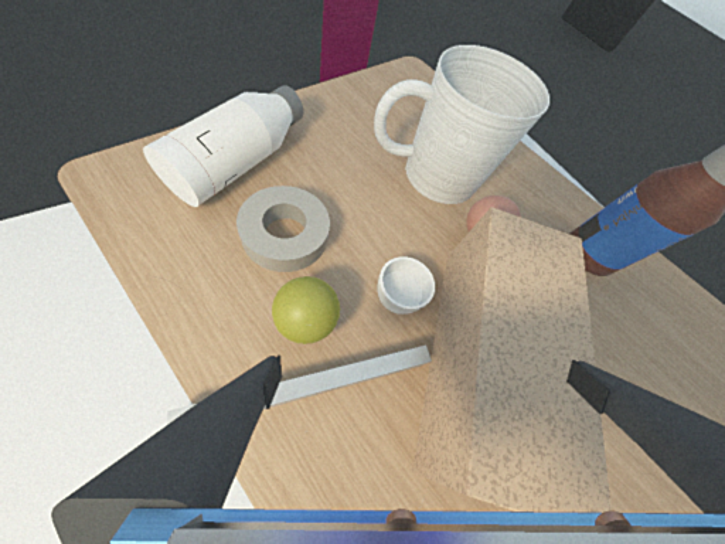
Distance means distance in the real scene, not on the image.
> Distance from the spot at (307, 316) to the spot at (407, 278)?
95 mm.
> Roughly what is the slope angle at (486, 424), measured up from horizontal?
0°.
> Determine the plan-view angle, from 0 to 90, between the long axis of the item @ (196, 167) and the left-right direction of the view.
55°.
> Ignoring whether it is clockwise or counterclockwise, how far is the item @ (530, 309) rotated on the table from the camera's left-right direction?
74°.
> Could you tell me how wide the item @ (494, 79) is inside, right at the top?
84 mm.
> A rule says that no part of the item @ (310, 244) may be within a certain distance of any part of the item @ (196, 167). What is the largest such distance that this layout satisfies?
23 mm.
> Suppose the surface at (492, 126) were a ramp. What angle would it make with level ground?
86°.
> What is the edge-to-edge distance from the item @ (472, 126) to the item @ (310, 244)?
78 mm.
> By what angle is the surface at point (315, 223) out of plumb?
90°.
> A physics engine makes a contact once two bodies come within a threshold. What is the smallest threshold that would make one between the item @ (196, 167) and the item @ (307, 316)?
93 mm.
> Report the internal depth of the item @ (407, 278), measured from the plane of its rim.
16 mm.
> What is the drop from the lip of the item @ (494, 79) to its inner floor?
93 mm.
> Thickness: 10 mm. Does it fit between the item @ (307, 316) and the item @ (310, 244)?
Yes.
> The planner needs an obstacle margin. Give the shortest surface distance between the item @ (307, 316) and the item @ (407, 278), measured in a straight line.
33 mm.
